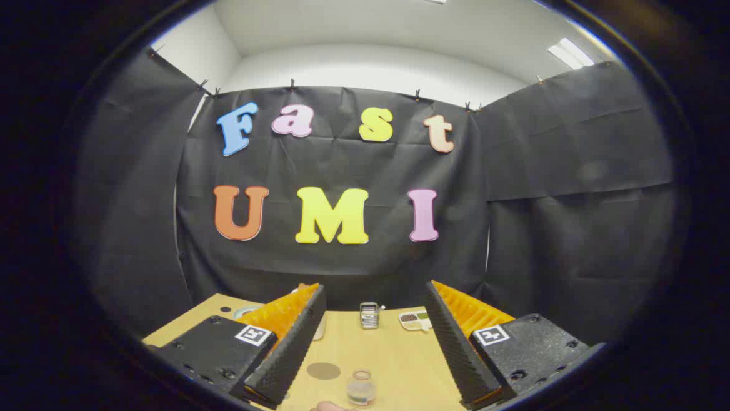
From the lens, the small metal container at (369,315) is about 66.5 cm away.
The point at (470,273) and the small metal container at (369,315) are 65.8 cm apart.
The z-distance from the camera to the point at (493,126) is 100.4 cm.
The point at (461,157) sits 108.7 cm from the camera.
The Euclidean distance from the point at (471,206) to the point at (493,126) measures 61.6 cm.
